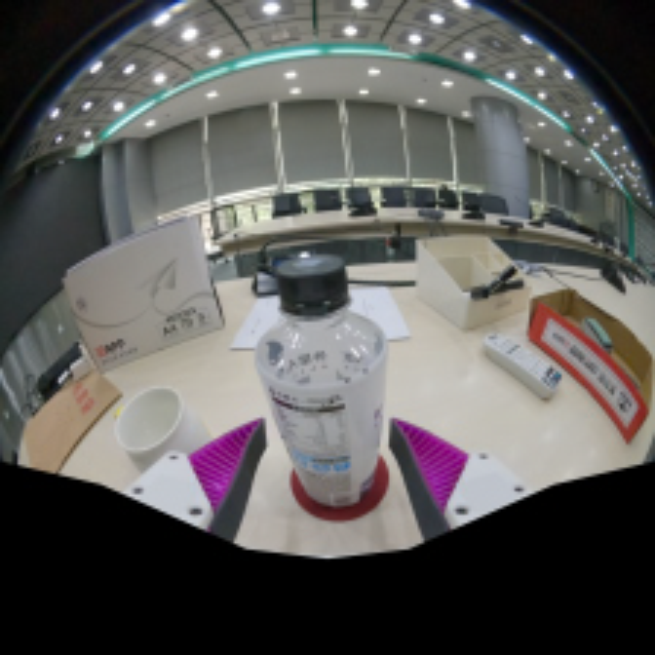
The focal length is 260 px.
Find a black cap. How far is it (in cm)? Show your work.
Location: (311, 285)
Opposite edges: (279, 283), (346, 283)
Apparent size = 346 − 279 = 67 px
Real size ≈ 2.7 cm
Depth = focal length × real size ÷ apparent size = 260 × 2.7 ÷ 67 = 10.5 cm
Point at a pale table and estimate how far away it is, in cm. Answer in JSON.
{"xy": [440, 375], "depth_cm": 31.1}
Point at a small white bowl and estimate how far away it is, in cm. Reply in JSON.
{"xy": [150, 419], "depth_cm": 20.4}
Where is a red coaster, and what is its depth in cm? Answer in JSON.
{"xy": [340, 513], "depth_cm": 17.2}
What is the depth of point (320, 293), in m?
0.10
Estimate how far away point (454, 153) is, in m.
4.34
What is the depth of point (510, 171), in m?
2.75
